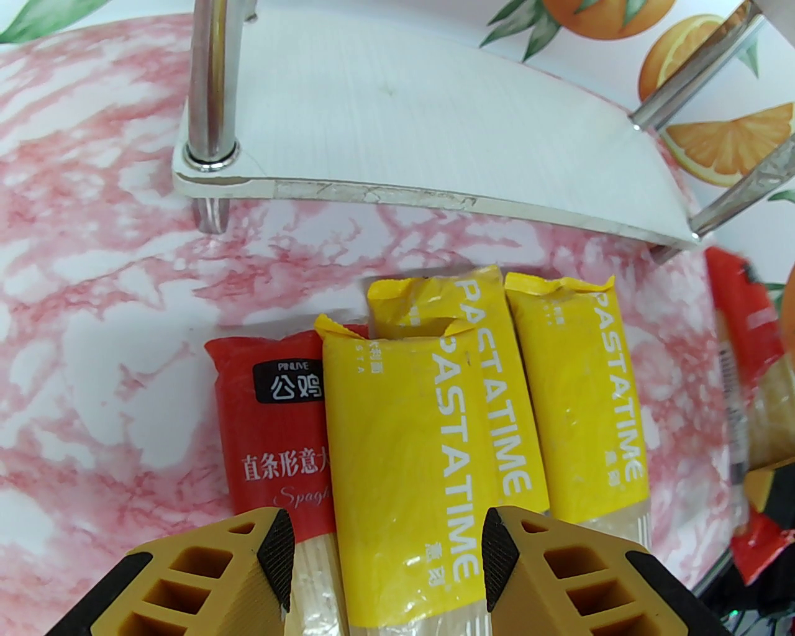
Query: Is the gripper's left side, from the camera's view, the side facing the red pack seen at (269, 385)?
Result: yes
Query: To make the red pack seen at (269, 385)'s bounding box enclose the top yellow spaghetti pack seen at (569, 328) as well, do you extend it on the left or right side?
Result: right
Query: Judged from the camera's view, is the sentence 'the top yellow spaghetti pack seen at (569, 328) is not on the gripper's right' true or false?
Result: false
